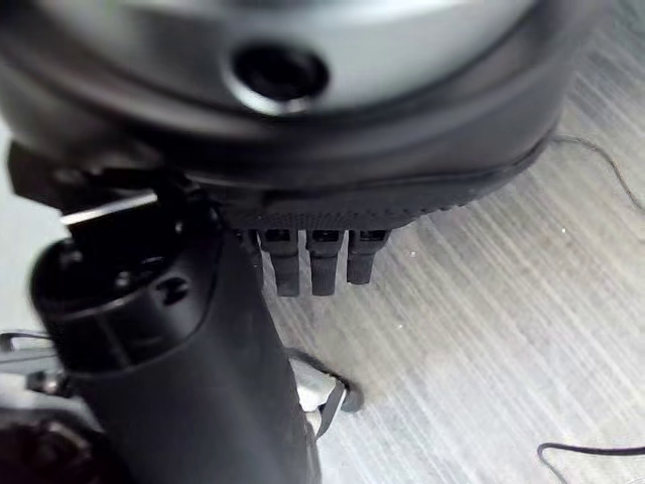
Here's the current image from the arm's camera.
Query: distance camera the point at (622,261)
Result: I'd say 59.2 centimetres.
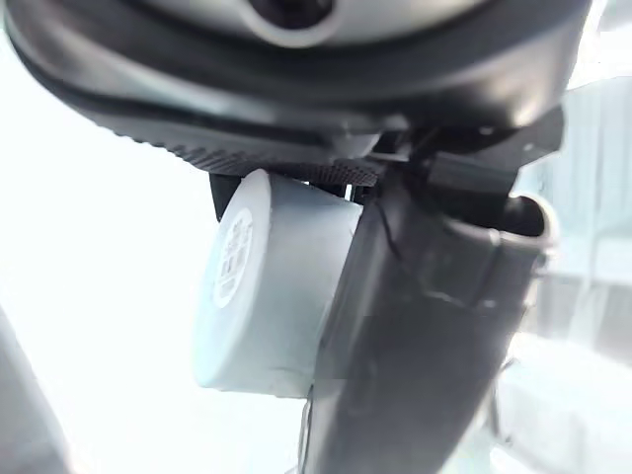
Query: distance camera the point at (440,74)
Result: I'd say 4.3 centimetres.
